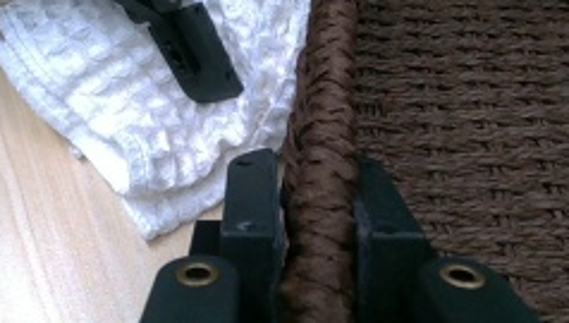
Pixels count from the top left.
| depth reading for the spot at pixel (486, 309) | 0.06 meters |
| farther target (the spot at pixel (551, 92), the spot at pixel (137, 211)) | The spot at pixel (551, 92) |
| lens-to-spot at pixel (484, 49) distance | 0.26 meters |
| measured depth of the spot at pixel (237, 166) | 0.10 meters |
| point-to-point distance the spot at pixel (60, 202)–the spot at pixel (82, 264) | 0.03 meters |
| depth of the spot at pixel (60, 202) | 0.20 meters |
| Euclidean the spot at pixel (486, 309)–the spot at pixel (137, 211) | 0.16 meters |
